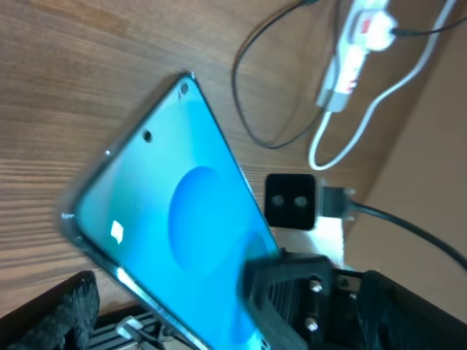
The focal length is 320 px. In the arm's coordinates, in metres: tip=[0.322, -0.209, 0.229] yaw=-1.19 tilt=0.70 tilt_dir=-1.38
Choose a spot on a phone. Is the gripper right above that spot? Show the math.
Phone: pixel (162, 218)
Going straight down, the gripper lands at: (188, 245)
Error right in the picture ≈ -0.006 m
Error up in the picture ≈ 0.014 m
Picture right, in the arm's axes = (cos(yaw), sin(yaw)) = (cos(-1.19), sin(-1.19)) = (0.372, -0.928)
Picture up, in the arm's axes = (-sin(yaw), cos(yaw)) = (0.928, 0.372)
Move = error right * picture right + error up * picture up = -0.006 * (0.372, -0.928) + 0.014 * (0.928, 0.372) = (0.011, 0.011) m
Goal = tip + move = (0.322, -0.209) + (0.011, 0.011) = (0.333, -0.198) m
Distance to move = sqrt(0.011^2 + 0.011^2) = 0.016 m
Lined up (within 0.02 m)? 0.016 < 0.02, so yes
